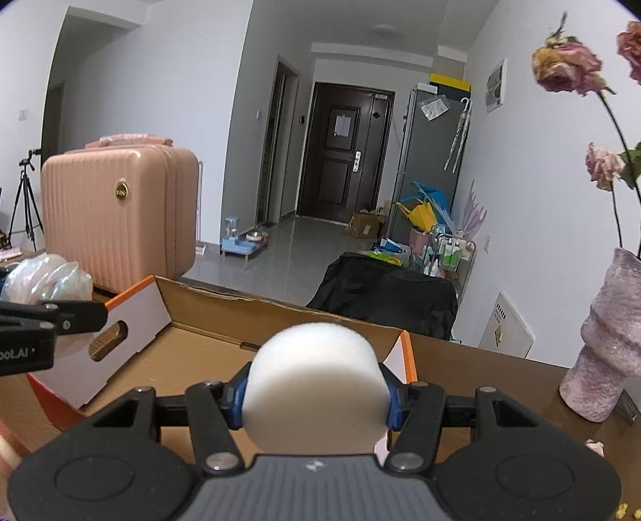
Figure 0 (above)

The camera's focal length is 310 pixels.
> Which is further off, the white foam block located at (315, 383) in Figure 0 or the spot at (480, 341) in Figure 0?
Probably the spot at (480, 341) in Figure 0.
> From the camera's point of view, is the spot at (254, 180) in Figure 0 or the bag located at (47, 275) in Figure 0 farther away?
I think the spot at (254, 180) in Figure 0.
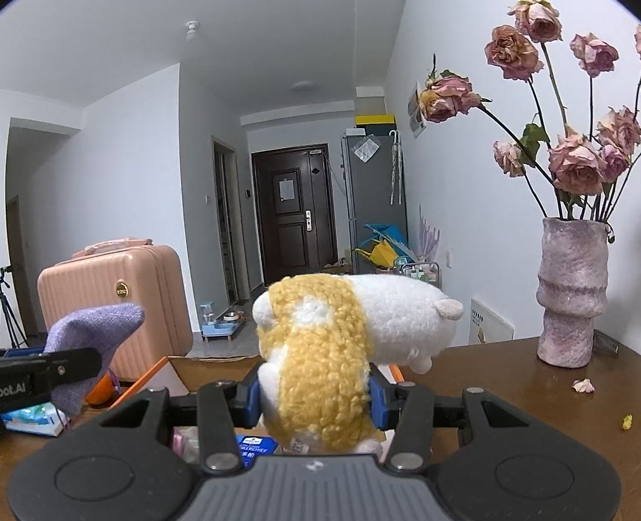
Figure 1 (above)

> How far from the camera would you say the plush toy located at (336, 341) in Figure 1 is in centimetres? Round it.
12 centimetres or so.
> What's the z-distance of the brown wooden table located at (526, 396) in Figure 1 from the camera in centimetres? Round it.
The depth is 33 centimetres.
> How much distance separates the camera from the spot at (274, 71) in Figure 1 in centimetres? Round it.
301 centimetres, roughly.
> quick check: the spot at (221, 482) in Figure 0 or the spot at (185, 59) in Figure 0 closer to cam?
The spot at (221, 482) in Figure 0 is closer to the camera.
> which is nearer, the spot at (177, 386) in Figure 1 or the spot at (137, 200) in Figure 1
The spot at (177, 386) in Figure 1 is closest.
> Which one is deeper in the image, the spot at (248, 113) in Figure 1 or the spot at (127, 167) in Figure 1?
It's the spot at (248, 113) in Figure 1.
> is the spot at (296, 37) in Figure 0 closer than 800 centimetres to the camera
Yes
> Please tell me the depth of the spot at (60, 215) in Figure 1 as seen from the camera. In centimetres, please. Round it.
About 264 centimetres from the camera.
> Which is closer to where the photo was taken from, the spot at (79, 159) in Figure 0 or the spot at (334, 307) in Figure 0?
The spot at (79, 159) in Figure 0 is closer to the camera.
